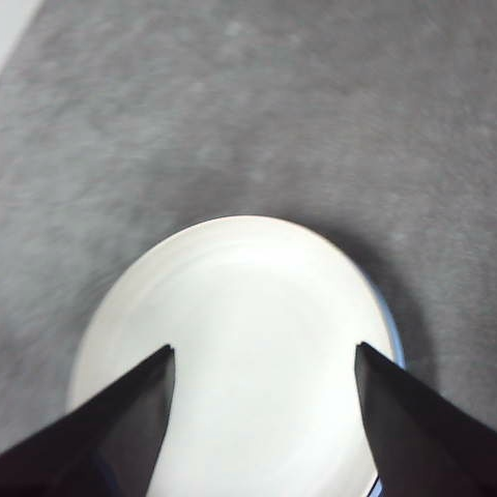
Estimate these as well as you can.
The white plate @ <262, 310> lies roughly 6.9 inches from the fingertips.
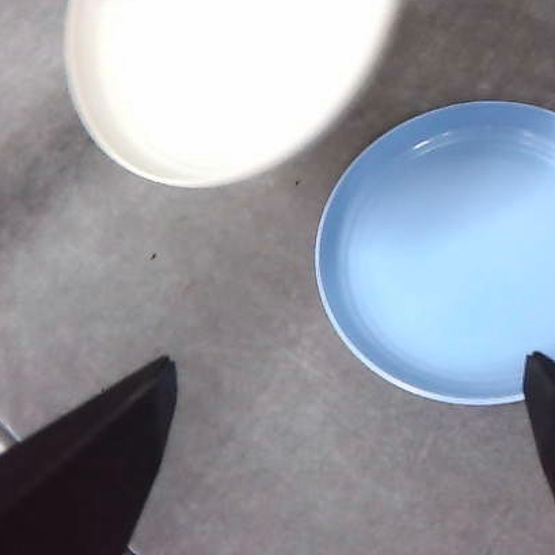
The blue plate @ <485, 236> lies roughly 11.0 inches from the fingertips.
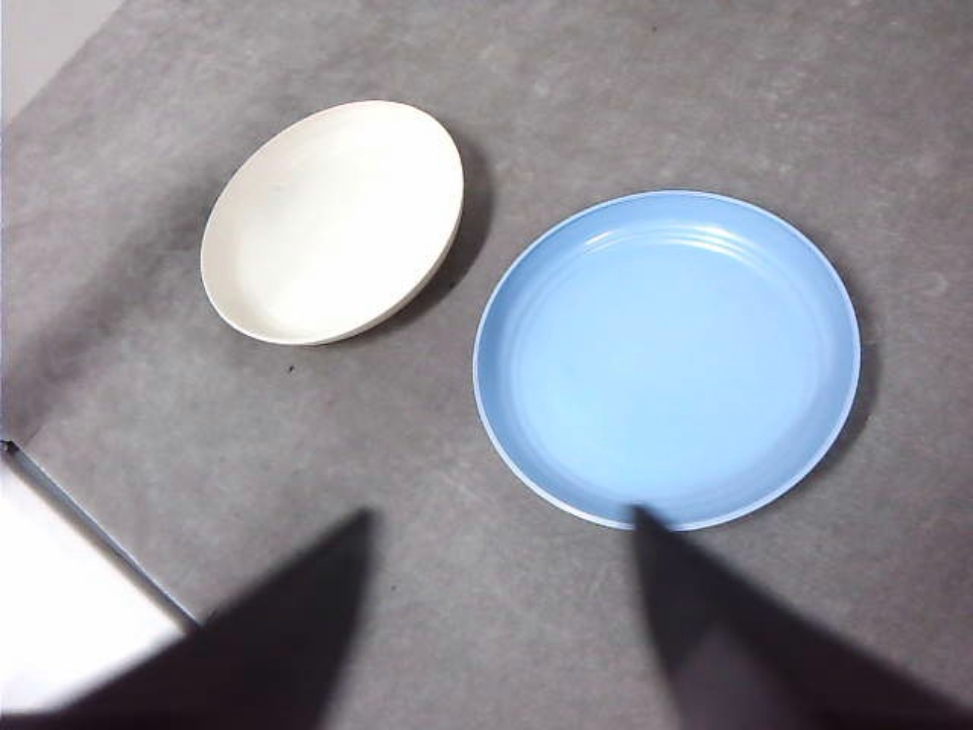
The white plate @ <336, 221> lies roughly 16.4 inches from the fingertips.
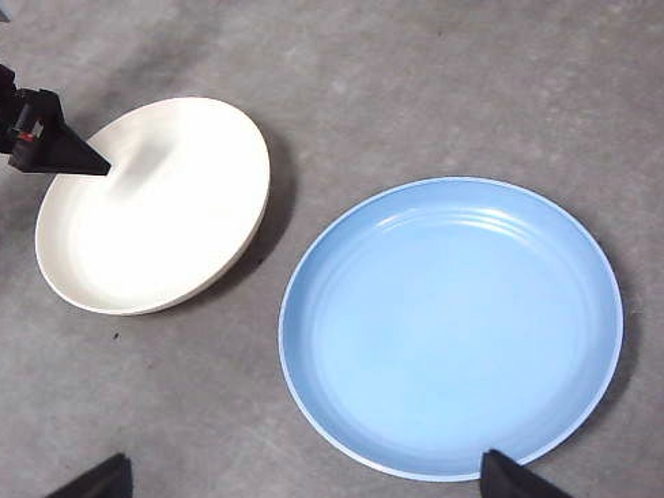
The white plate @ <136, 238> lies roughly 15.9 inches from the fingertips.
